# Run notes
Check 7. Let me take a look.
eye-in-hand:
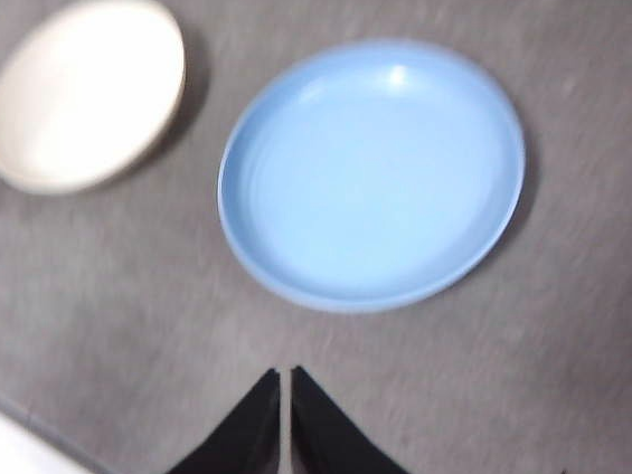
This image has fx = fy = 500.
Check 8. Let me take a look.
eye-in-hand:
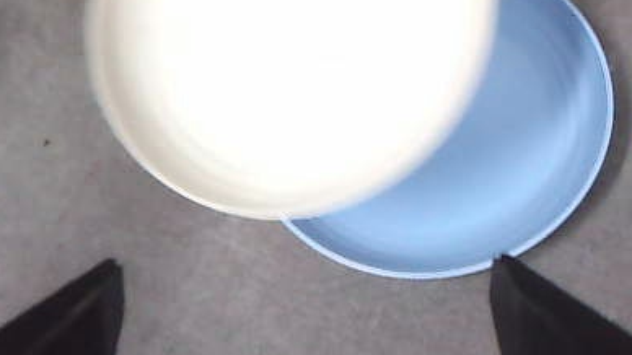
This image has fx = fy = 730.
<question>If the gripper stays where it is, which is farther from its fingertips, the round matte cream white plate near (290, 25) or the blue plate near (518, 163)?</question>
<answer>the blue plate</answer>
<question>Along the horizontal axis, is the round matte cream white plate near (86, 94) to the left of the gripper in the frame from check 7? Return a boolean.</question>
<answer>true</answer>
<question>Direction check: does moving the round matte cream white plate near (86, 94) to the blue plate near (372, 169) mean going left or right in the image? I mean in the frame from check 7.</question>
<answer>right</answer>
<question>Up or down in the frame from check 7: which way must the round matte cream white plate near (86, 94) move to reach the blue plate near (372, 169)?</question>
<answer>down</answer>
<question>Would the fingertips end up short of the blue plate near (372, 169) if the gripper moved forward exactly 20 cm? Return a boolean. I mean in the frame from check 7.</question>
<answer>true</answer>
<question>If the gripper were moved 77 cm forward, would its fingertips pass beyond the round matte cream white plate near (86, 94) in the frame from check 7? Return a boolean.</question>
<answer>true</answer>
